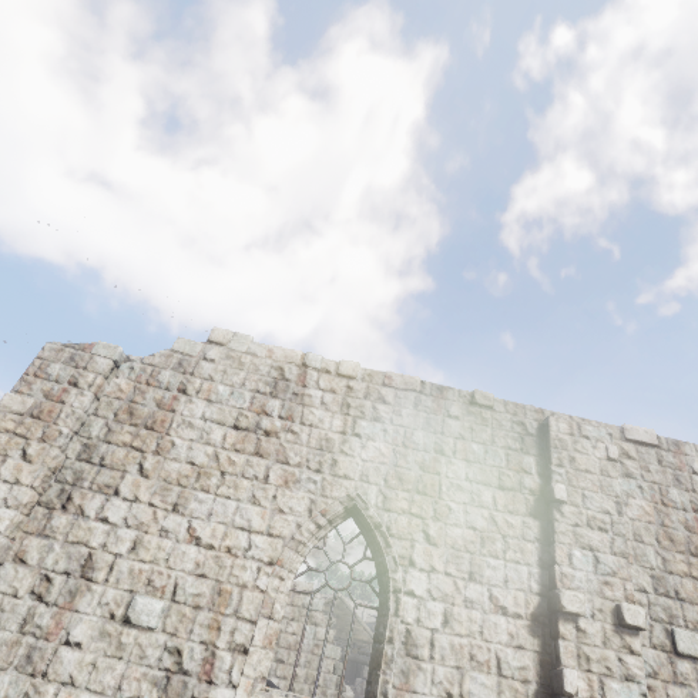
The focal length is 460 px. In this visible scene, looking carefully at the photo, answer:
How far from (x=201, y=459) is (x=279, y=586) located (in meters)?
2.55

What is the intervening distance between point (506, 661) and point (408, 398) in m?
4.70

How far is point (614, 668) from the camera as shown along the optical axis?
611 cm

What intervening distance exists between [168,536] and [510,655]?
18.4 feet

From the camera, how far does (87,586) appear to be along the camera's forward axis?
6.74m

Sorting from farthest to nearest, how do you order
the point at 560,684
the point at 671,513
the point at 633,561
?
1. the point at 671,513
2. the point at 633,561
3. the point at 560,684

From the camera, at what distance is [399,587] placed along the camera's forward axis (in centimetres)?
691

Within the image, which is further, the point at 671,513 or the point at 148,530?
the point at 671,513

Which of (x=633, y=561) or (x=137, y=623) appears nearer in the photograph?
(x=137, y=623)

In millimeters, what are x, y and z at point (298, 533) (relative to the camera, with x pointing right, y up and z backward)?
(-821, -3110, -7378)

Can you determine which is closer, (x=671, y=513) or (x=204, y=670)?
(x=204, y=670)

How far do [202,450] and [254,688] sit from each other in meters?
3.76

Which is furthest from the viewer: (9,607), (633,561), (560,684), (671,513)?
(671,513)

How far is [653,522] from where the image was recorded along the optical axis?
779 cm

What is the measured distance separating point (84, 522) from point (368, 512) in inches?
178

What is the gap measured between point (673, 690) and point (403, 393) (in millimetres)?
6348

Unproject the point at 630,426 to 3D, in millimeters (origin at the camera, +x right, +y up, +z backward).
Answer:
(5826, -1668, -8974)

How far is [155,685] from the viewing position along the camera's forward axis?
6.07 metres

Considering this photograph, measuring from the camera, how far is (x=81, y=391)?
8.29m

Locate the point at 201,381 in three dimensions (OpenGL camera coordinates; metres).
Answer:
(-2.82, -0.70, -8.97)

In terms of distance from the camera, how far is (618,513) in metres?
7.58

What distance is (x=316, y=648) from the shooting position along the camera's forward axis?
14374 mm

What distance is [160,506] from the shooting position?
7509mm
